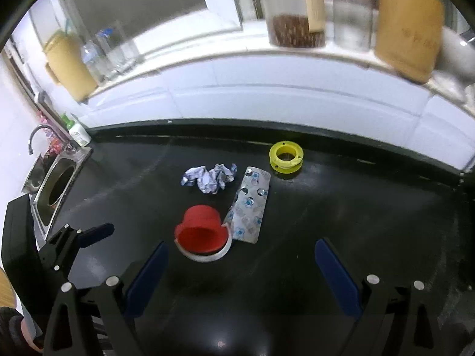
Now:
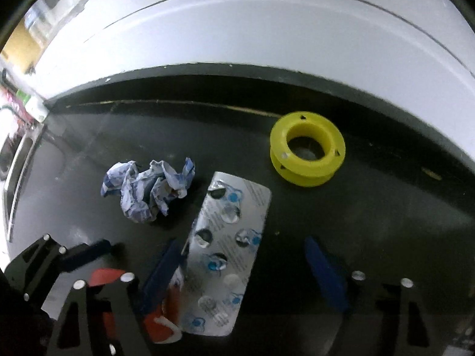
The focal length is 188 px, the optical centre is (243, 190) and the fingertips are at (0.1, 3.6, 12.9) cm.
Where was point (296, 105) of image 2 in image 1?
[280, 138]
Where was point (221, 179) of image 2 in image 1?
[250, 169]
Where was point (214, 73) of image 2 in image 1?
[241, 125]
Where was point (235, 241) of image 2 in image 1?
[257, 193]
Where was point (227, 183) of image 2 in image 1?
[252, 170]
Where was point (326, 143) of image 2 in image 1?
[294, 153]
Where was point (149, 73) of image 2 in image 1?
[202, 122]
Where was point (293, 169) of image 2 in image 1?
[279, 165]
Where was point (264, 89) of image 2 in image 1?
[265, 132]
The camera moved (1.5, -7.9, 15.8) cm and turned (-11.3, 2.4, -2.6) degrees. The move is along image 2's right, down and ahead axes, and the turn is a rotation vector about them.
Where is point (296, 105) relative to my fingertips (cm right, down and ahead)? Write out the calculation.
Same point in image 1: (280, 138)
Lens distortion: too large to triangulate
Estimated depth ≈ 13.9 cm
Right of the camera ≈ 4.3 cm
Down from the camera ≈ -7.0 cm
From the fingertips = (right, down, depth) - fingertips = (4.3, -7.0, 13.9) - (0.1, 3.6, 12.9) = (4.2, -10.6, 1.0) cm
Would the fingertips close on that exact spot? no
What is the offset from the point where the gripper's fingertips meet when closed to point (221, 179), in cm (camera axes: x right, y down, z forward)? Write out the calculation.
Same point in image 1: (250, 169)
Lens distortion: small
Without the rotation = (250, 169) rotated by (11.3, -2.4, 2.6) degrees = (244, 130)
Parallax in y = 130 - 179 = -49 px
Pixels from centre = 130 - 190 = -60 px
Depth = (focal length * move down - pixels from centre * move ahead) / parallax = (188 * (-7.9) - (-60) * 15.8) / (-49) = (-1485.2 - (-948)) / (-49) = -537.2 / (-49) = 11.0 cm
Right of the camera = (x - centre x) * depth / focal length = (221 - 243) * 11.0 / 188 = -1.3 cm
Down from the camera = (y - centre y) * depth / focal length = (179 - 190) * 11.0 / 188 = -0.6 cm
From the fingertips = (right, down, depth) - fingertips = (-1.3, -0.6, 11.0) - (0.1, 3.6, 12.9) = (-1.4, -4.2, -1.9) cm
Would the fingertips close on that exact spot? no
